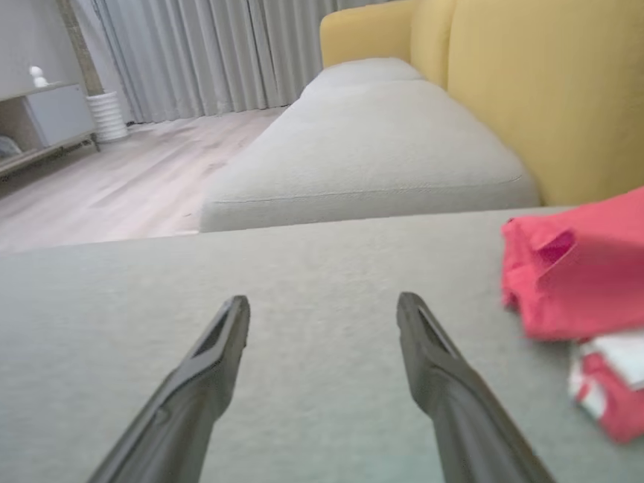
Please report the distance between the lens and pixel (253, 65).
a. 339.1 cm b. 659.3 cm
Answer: a
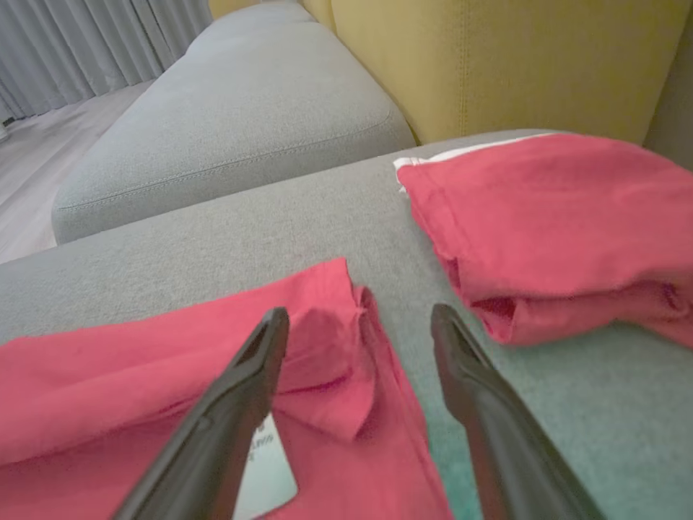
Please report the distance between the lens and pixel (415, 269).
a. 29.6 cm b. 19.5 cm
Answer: b
